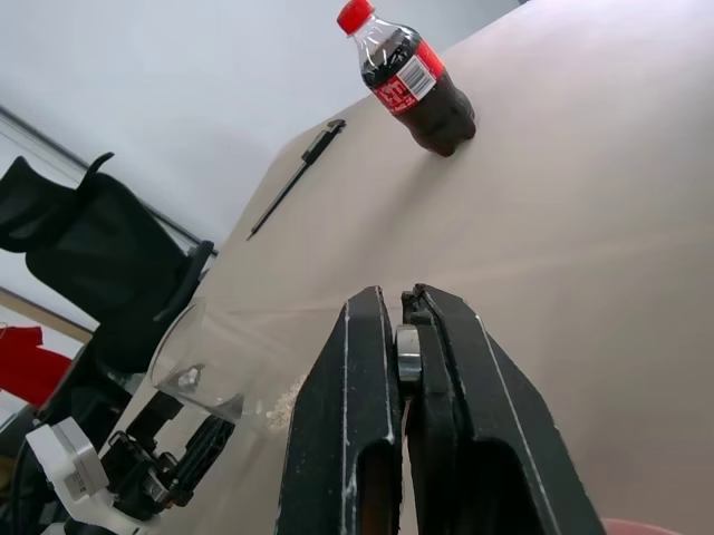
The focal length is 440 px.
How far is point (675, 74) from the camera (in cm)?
26.6
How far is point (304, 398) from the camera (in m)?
0.066
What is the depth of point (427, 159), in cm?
43.0
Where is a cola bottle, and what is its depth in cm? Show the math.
Location: (403, 71)
Edges: (377, 96), (432, 51)
Size in pixels = √((432 − 377)² + (96 − 51)²) = 71 px
Real size ≈ 5.6 cm
Distance = focal length × real size ÷ size in pixels = 440 × 5.6 ÷ 71 = 34.7 cm
